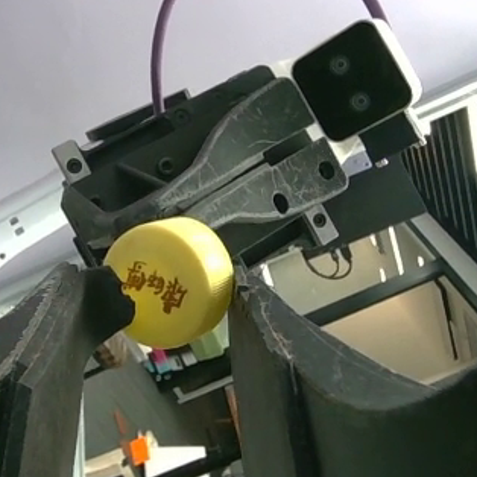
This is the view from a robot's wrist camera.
Width across the yellow cap, please. In m, please. Tell me briefly. A gripper closing on the yellow cap needs an opening of about 0.026 meters.
Along the viewing direction, how far away is the yellow cap in m? Tell me briefly. The yellow cap lies at roughly 0.139 meters from the camera.
